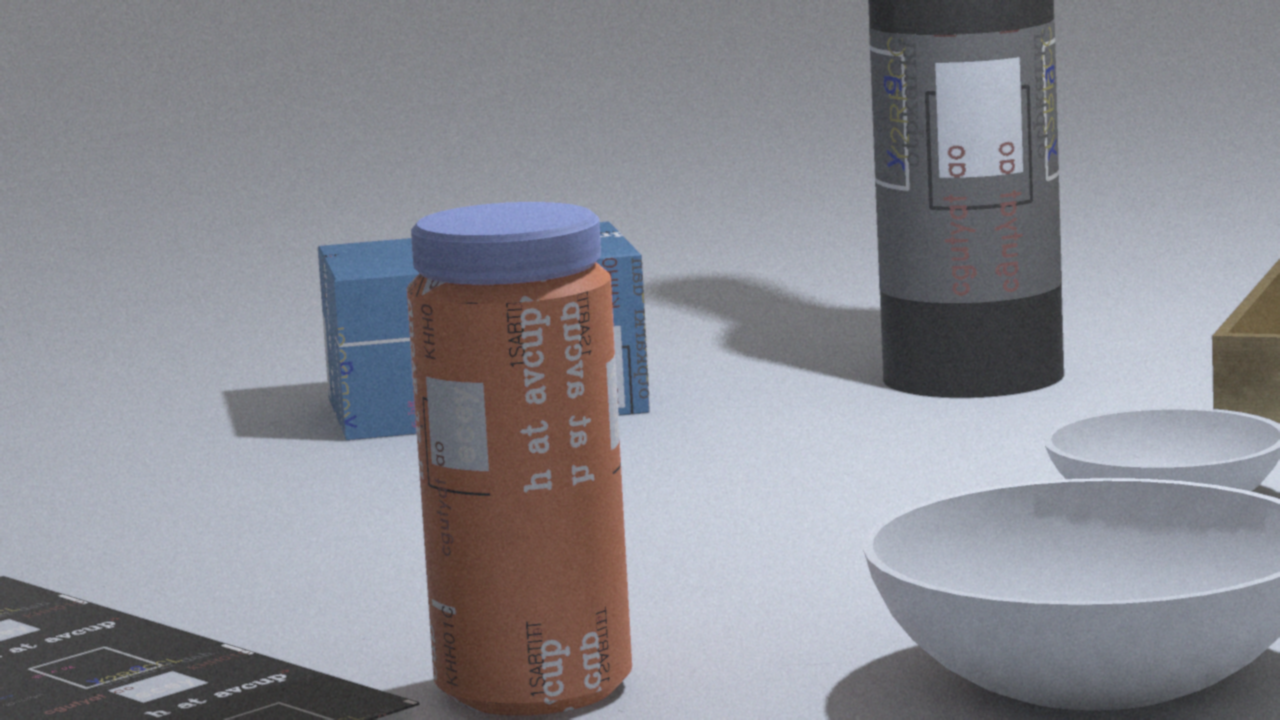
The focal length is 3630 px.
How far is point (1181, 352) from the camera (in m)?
1.55
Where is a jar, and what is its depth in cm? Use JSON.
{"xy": [519, 457], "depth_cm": 109.1}
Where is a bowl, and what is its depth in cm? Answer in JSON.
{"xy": [1167, 444], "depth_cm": 134.3}
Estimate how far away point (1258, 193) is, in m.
1.90
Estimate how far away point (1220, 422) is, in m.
1.34
